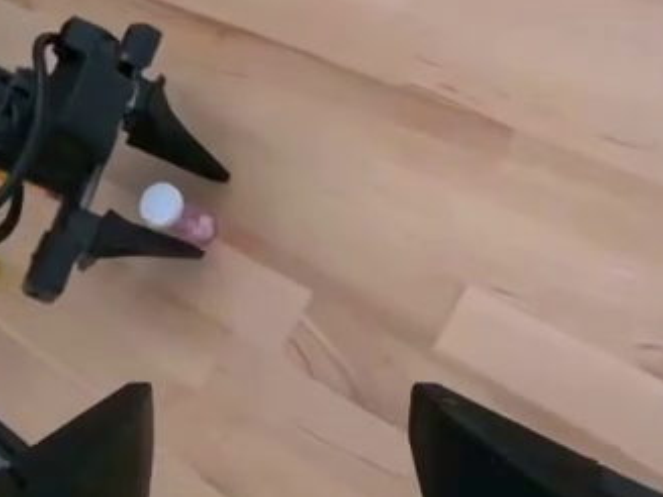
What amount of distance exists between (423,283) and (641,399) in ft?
0.413

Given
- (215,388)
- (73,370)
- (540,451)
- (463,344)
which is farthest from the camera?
(73,370)

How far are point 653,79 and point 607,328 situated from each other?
0.139m

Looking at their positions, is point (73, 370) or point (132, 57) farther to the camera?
point (73, 370)

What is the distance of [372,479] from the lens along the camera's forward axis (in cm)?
38.0

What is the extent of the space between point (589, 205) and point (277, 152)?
18.8cm

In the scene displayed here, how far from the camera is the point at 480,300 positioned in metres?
0.390

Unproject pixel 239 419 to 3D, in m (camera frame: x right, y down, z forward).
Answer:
(-0.059, 0.109, 0.406)

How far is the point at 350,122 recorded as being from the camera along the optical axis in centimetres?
43.3

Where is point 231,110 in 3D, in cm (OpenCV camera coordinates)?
(-7.1, -9.5, 45.6)

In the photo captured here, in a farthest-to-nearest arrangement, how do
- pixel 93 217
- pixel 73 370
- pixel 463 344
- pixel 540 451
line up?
1. pixel 73 370
2. pixel 463 344
3. pixel 93 217
4. pixel 540 451

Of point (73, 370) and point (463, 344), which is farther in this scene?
point (73, 370)

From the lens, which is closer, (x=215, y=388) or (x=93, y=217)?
(x=93, y=217)

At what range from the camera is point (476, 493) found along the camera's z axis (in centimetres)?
8.5

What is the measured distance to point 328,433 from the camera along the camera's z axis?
0.392 metres

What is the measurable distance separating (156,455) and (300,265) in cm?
15.8

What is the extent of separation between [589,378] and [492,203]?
0.361ft

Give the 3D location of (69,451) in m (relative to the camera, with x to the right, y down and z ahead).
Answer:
(-0.031, 0.024, 0.072)

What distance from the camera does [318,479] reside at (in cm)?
38.7

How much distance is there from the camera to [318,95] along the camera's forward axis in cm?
44.2

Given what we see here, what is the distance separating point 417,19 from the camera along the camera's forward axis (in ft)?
1.432

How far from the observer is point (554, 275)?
1.258 ft

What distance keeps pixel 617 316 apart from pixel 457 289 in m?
0.082
